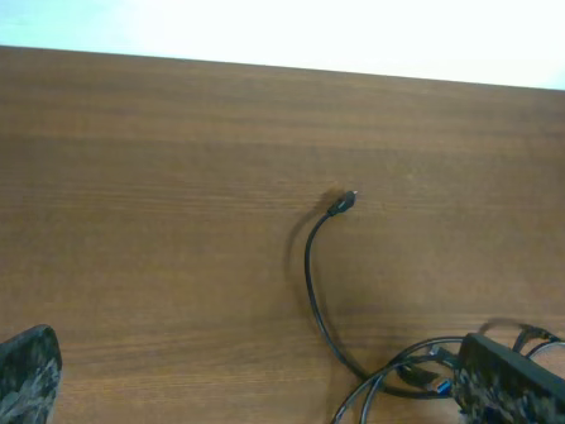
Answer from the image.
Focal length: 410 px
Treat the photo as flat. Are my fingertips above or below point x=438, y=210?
below
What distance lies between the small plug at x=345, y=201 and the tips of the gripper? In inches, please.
17.6
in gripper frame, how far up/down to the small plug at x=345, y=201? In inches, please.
down 6.1
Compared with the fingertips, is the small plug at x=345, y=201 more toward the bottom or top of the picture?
top
